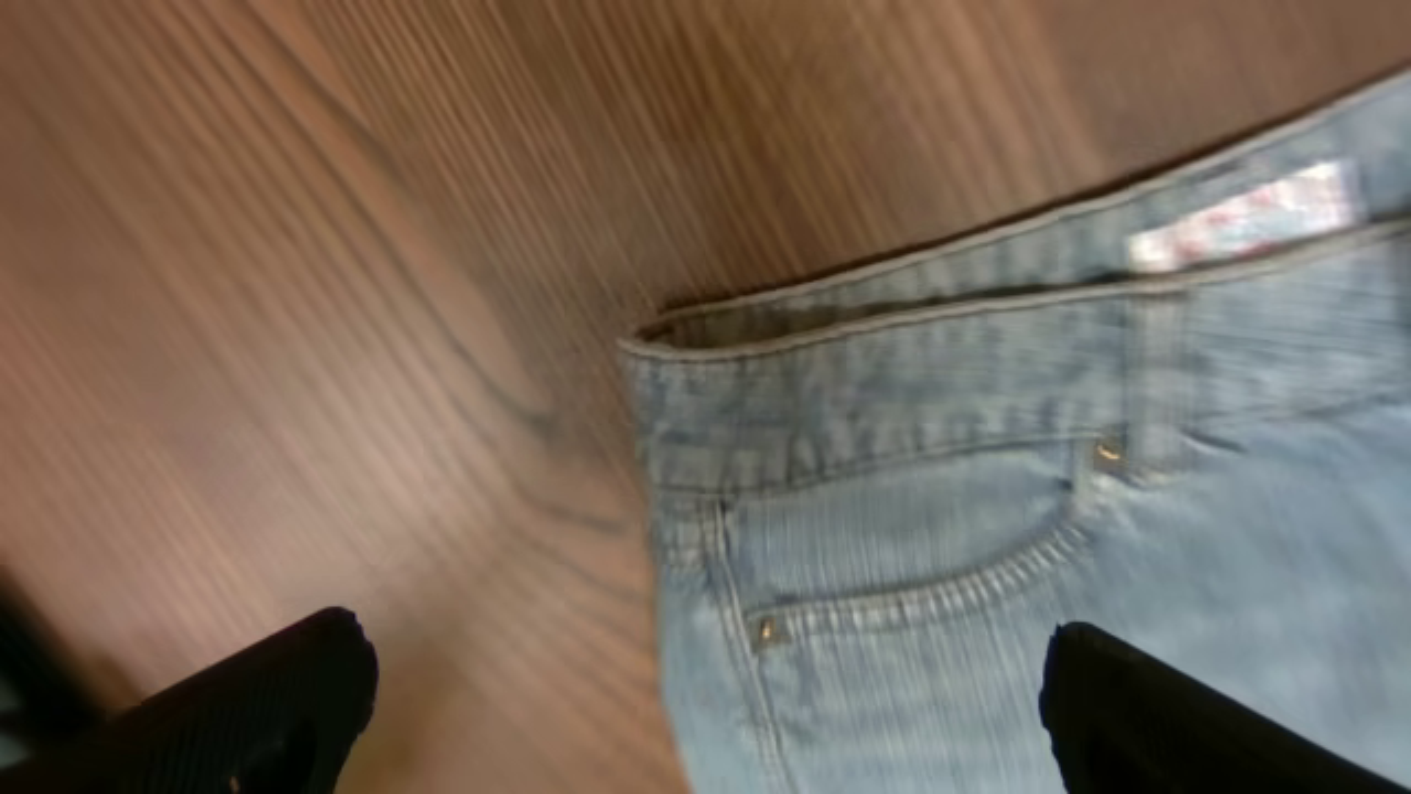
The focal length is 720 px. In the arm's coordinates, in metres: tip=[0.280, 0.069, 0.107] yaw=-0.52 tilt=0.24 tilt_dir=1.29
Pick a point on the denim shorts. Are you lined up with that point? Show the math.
Denim shorts: pixel (997, 440)
Where the gripper would land: (728, 427)
Offset right in the image ≈ 0.077 m
Offset up in the image ≈ -0.001 m
Image right, in the arm's axes = (cos(yaw), sin(yaw)) = (cos(-0.52), sin(-0.52)) = (0.868, -0.497)
Image up, in the arm's axes = (-sin(yaw), cos(yaw)) = (0.497, 0.868)
Move = offset right × image right + offset up × image up = 0.077 × (0.868, -0.497) + (-0.001) × (0.497, 0.868) = (0.066, -0.039) m
Goal = tip + move = (0.280, 0.069) + (0.066, -0.039) = (0.346, 0.030) m
Length of the move = √(0.066² + (-0.039)²) = 0.077 m
Lined up (within 0.02 m)? 0.077 ≥ 0.02, so no
